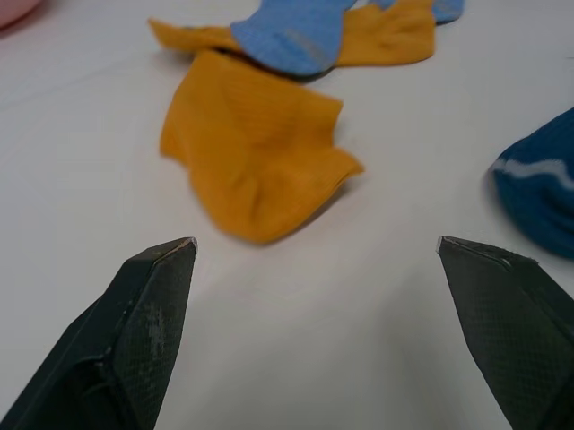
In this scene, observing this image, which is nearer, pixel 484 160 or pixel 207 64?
pixel 484 160

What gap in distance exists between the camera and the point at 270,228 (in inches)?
5.94

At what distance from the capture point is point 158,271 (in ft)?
0.239

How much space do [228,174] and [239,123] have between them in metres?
0.034

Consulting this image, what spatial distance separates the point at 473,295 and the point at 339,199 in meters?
0.092

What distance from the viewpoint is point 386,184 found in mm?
173

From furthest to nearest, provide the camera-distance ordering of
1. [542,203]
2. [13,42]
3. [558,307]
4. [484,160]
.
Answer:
[13,42] > [484,160] > [542,203] > [558,307]

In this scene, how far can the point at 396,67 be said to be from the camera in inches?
9.82

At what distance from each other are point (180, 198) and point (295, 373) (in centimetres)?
9.9

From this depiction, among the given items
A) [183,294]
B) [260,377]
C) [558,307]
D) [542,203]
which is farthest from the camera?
[542,203]

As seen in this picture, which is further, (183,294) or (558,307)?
(183,294)

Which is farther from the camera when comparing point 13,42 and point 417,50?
point 13,42

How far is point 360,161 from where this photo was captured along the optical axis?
0.185 m

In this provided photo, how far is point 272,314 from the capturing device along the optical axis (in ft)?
0.432

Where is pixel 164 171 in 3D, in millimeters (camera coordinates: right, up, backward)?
(-64, 22, -186)

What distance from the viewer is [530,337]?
6.4 centimetres

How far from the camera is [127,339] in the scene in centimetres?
6.0

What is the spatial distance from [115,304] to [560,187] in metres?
0.172

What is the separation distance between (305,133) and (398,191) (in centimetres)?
5.4

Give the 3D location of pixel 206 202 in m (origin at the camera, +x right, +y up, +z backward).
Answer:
(-0.037, 0.005, -0.162)

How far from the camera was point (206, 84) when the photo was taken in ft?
0.667

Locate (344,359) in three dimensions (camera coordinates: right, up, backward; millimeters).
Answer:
(19, -49, -119)
